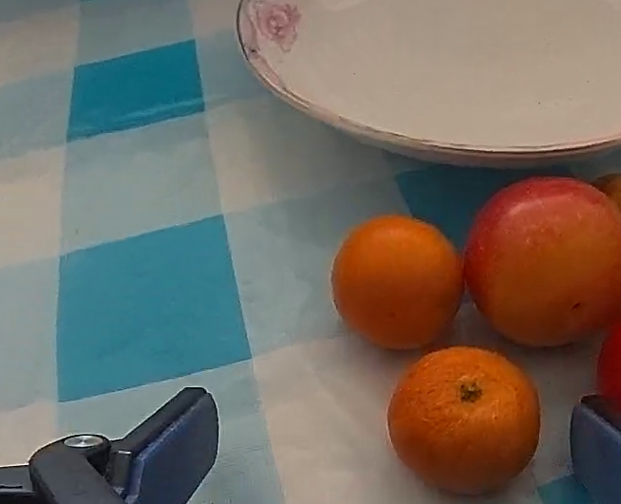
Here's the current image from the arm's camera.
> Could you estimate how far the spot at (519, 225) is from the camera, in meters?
~0.161 meters.
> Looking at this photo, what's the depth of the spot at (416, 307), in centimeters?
~16.8 centimeters.
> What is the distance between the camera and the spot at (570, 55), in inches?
~9.8 inches.
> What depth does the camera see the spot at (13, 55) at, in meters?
~0.310 meters.
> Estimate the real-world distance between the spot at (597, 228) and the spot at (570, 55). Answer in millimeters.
~120 millimeters.
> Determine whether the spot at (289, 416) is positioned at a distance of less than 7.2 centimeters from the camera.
No.
